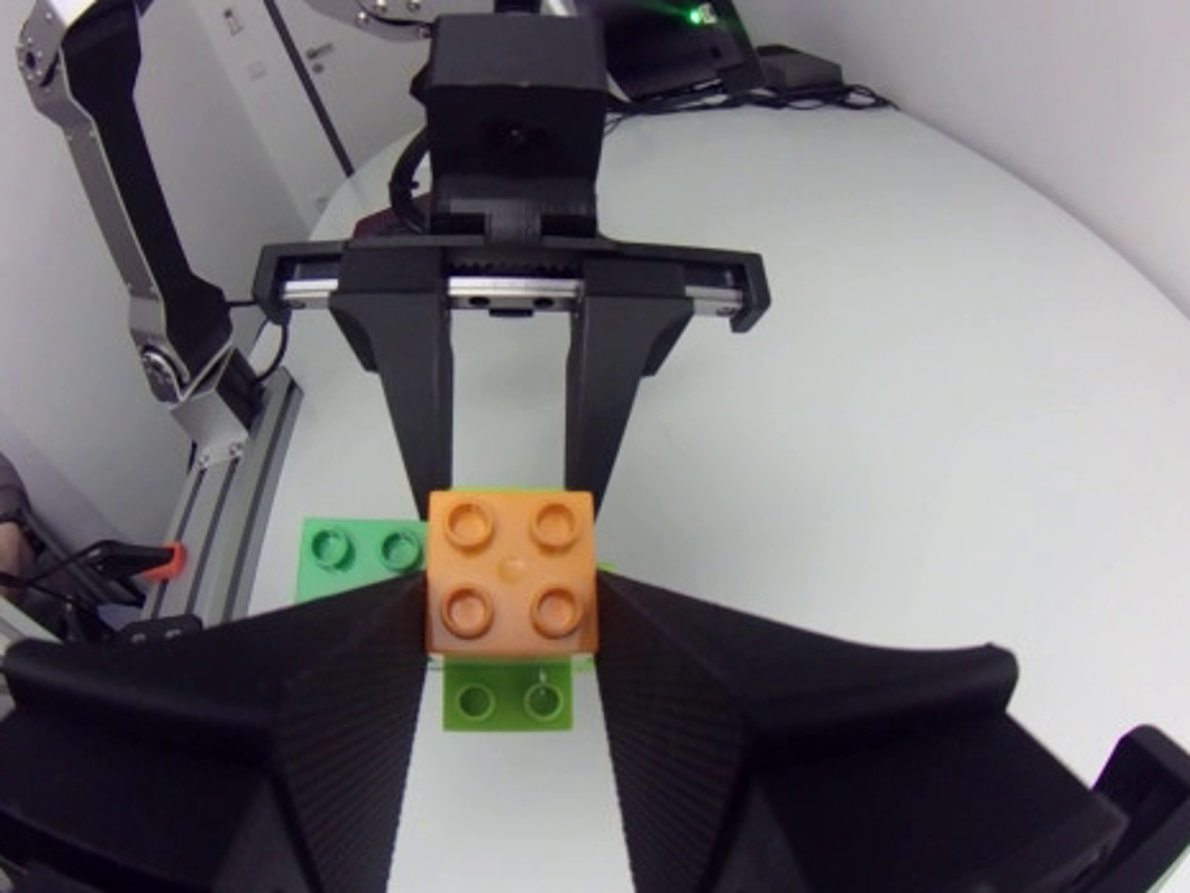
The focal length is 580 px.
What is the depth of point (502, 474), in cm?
40.0
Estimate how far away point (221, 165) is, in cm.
204.5
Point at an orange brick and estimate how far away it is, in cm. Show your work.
Position in the image: (510, 538)
Endpoints: (428, 574), (595, 574)
Size in pixels = 595 - 428 = 167 px
Real size ≈ 3.2 cm
Distance = focal length · real size / size in pixels = 580 · 3.2 / 167 = 11.1 cm
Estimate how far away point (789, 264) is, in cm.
46.6
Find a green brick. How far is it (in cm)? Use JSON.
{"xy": [357, 551], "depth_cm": 13.0}
